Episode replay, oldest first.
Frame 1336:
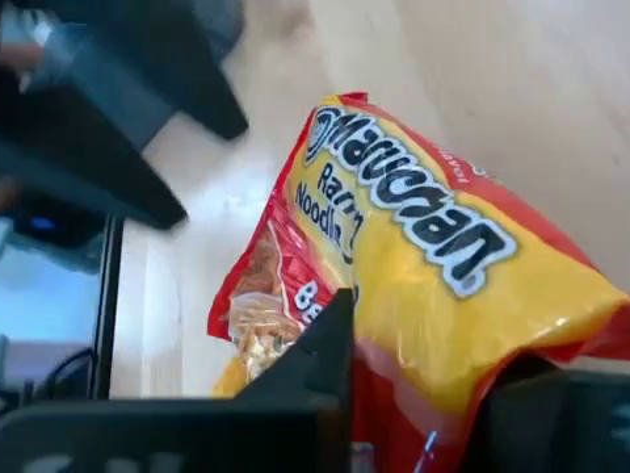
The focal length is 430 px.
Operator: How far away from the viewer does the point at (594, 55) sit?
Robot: approximately 5.3 inches
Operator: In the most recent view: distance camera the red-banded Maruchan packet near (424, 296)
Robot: approximately 3.0 inches
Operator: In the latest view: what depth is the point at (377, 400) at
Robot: approximately 3.2 inches
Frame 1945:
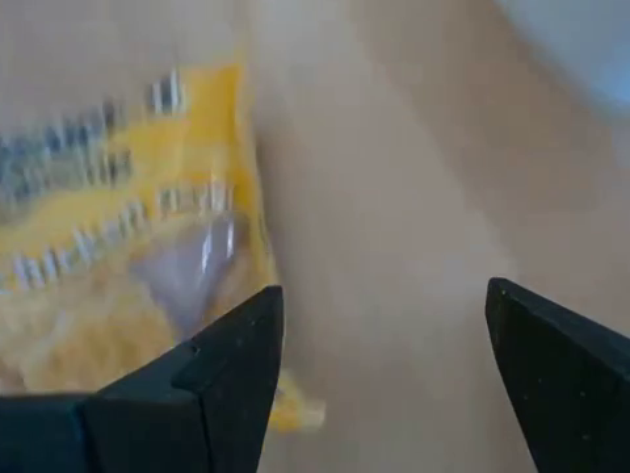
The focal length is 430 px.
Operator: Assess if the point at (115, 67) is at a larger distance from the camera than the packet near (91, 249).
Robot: yes
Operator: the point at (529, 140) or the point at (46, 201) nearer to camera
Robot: the point at (529, 140)
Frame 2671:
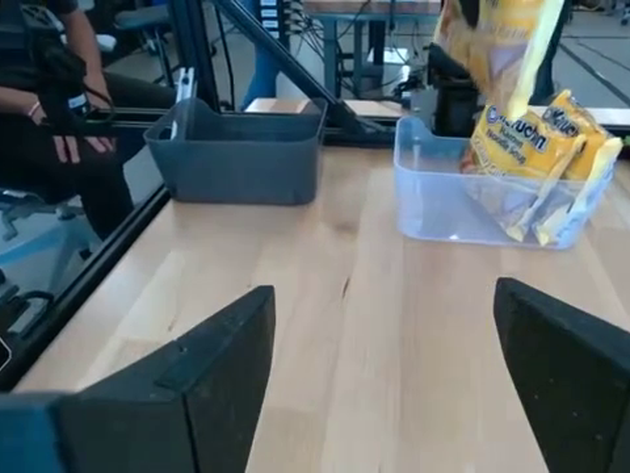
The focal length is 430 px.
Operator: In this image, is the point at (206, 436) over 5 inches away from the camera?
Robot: no
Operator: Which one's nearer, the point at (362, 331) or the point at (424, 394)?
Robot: the point at (424, 394)
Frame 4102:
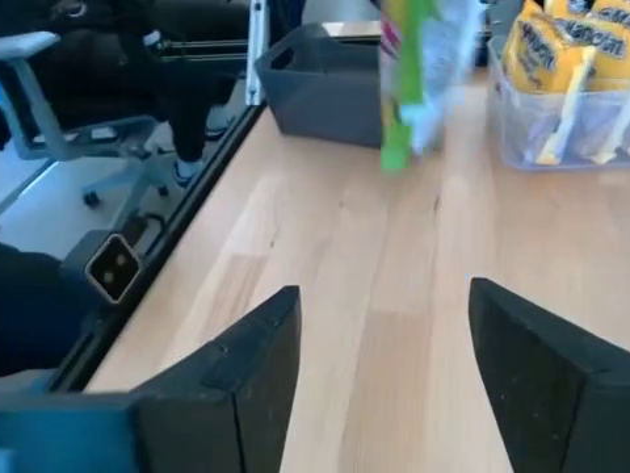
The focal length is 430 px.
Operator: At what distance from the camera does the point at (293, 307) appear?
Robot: approximately 3.7 inches
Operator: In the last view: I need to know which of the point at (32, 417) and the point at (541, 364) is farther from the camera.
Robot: the point at (541, 364)
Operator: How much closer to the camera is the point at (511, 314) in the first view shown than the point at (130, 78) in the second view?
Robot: 4.9 inches
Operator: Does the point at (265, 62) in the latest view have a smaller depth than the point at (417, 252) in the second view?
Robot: no
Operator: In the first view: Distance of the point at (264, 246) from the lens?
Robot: approximately 6.0 inches
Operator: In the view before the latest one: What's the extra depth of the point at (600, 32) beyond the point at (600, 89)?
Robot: approximately 46.4 inches
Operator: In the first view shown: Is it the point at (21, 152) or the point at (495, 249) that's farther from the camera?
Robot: the point at (21, 152)
